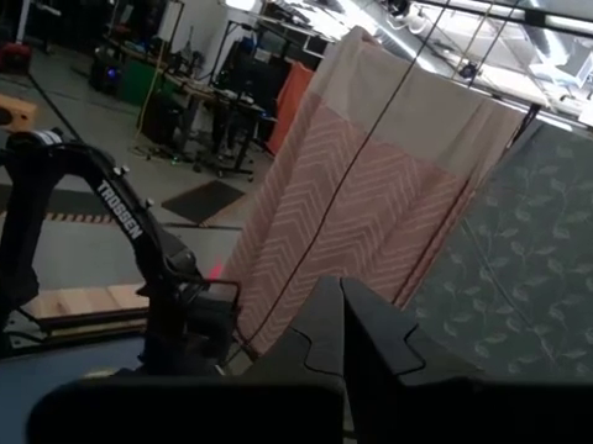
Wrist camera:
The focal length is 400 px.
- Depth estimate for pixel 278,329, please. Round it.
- Looking through the camera, pixel 278,329 is about 2.1 m away.
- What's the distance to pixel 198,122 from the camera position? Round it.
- The depth of pixel 198,122 is 5.1 m.
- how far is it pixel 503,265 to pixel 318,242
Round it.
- A straight line from pixel 503,265 to pixel 318,242 would be 0.8 m long.
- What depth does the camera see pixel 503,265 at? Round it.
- Seen from the camera, pixel 503,265 lies at a depth of 1.7 m.
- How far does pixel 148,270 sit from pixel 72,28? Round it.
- Between pixel 72,28 and pixel 148,270, the distance is 6.4 m.
